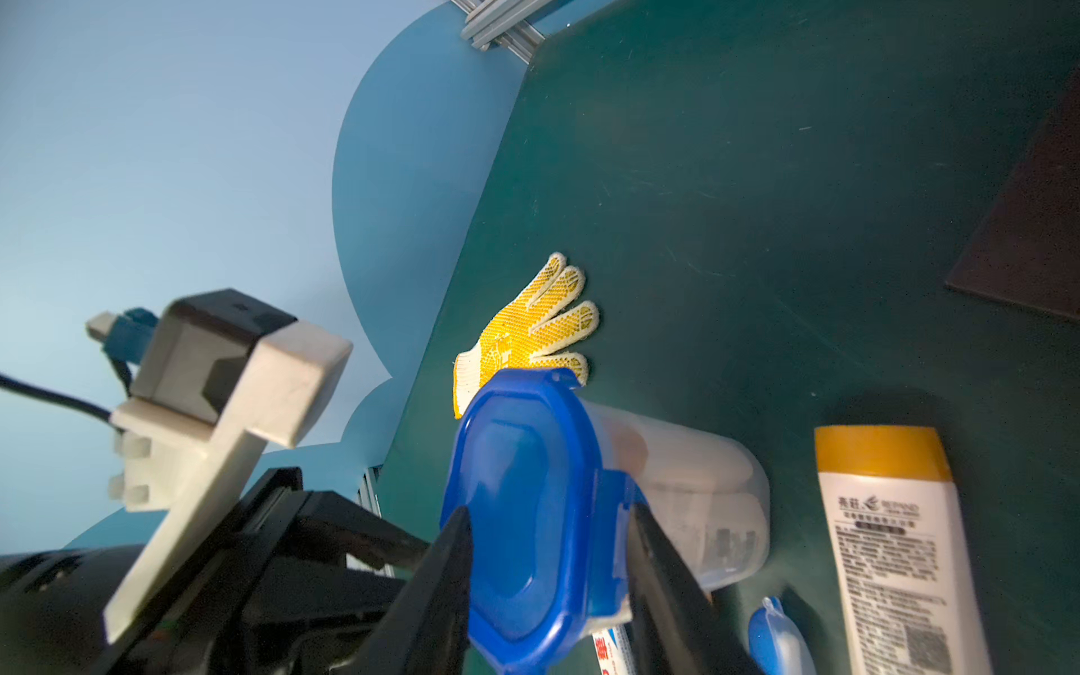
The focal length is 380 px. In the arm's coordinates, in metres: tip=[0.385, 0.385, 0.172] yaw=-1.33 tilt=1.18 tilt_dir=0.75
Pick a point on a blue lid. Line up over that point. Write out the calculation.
Blue lid: at (526, 469)
Going straight down, the gripper lands at: (573, 532)
Offset right in the image ≈ -0.019 m
Offset up in the image ≈ 0.016 m
Image right, in the arm's axes = (cos(yaw), sin(yaw)) = (cos(-1.33), sin(-1.33)) = (0.238, -0.971)
Image up, in the arm's axes = (-sin(yaw), cos(yaw)) = (0.971, 0.238)
Move = offset right × image right + offset up × image up = -0.019 × (0.238, -0.971) + 0.016 × (0.971, 0.238) = (0.011, 0.022) m
Goal = tip + move = (0.385, 0.385) + (0.011, 0.022) = (0.396, 0.407) m
Distance to move = √(0.011² + 0.022²) = 0.025 m
Lined up already (within 0.02 m)? 0.025 ≥ 0.02, so no
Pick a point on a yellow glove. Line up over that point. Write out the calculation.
Yellow glove: at (523, 338)
Going straight down, the gripper lands at: (573, 532)
Offset right in the image ≈ -0.204 m
Offset up in the image ≈ 0.164 m
Image right, in the arm's axes = (cos(yaw), sin(yaw)) = (cos(-1.33), sin(-1.33)) = (0.238, -0.971)
Image up, in the arm's axes = (-sin(yaw), cos(yaw)) = (0.971, 0.238)
Move = offset right × image right + offset up × image up = -0.204 × (0.238, -0.971) + 0.164 × (0.971, 0.238) = (0.111, 0.237) m
Goal = tip + move = (0.385, 0.385) + (0.111, 0.237) = (0.496, 0.622) m
Distance to move = √(0.111² + 0.237²) = 0.262 m
Lined up already (within 0.02 m)? 0.262 ≥ 0.02, so no
